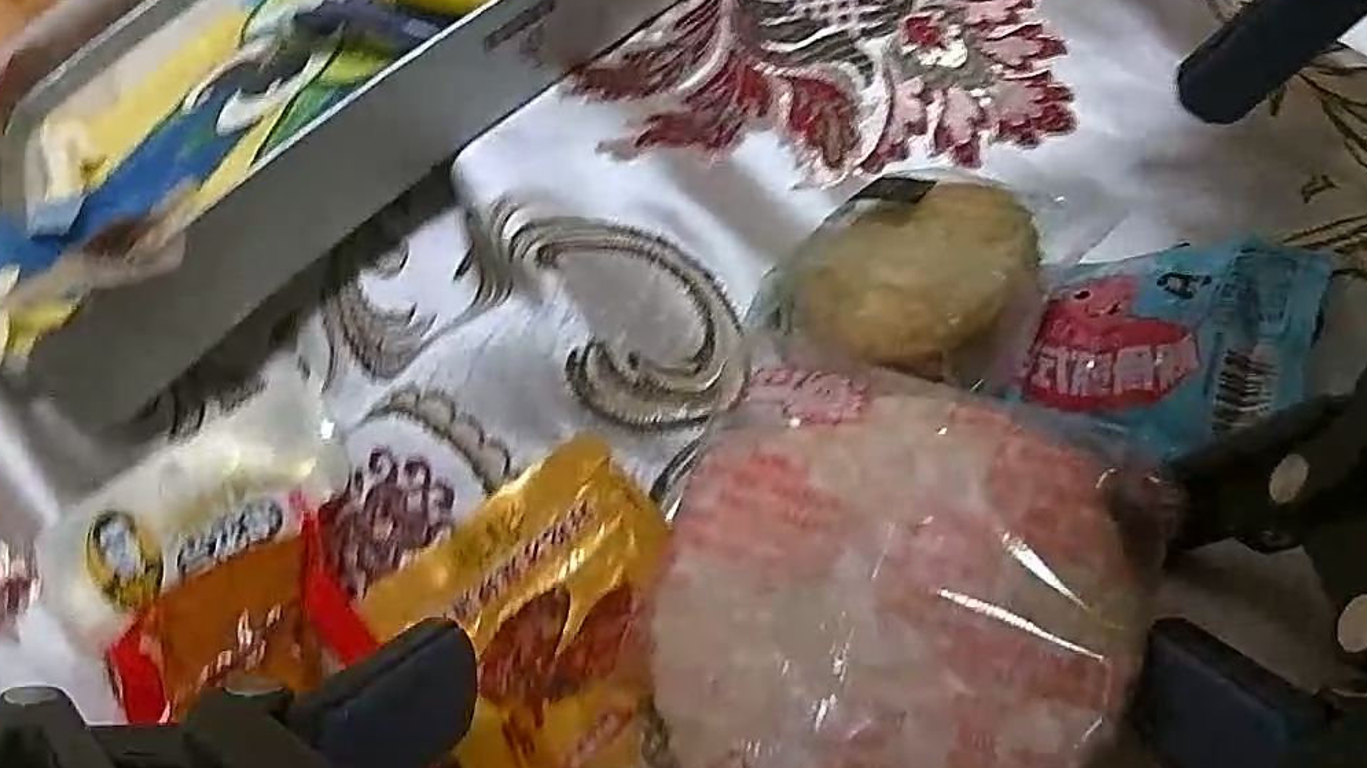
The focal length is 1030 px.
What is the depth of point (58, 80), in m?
0.37
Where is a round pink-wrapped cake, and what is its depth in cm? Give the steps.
Location: (906, 614)
Edges: (660, 574), (1129, 686)
Size in pixels = √((1129 − 660)² + (686 − 574)²) = 482 px
Actual size ≈ 7.1 cm
Distance from the camera = focal length × actual size / size in pixels = 1030 × 7.1 / 482 = 15.2 cm
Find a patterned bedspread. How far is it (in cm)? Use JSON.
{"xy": [932, 39], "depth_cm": 28.0}
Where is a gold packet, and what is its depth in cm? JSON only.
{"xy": [548, 645], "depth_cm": 18.3}
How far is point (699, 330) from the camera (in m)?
0.23
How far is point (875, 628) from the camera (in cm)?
14.1
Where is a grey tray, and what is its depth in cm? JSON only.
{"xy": [518, 39], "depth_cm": 26.9}
